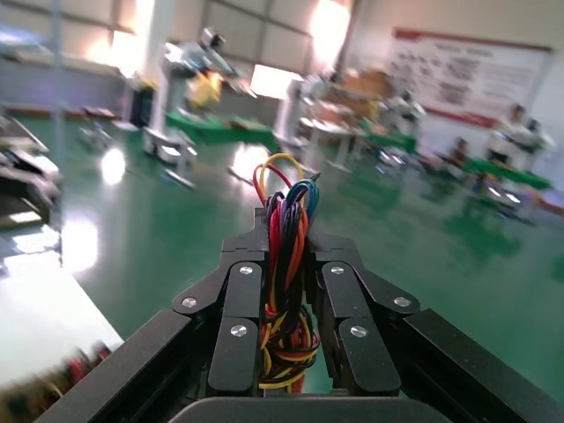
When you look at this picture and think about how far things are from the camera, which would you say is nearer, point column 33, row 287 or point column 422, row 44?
Point column 33, row 287, it seems.

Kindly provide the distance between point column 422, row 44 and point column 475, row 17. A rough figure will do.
Close to 0.7 meters.

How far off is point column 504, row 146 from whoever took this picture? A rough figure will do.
4.7 meters, roughly.

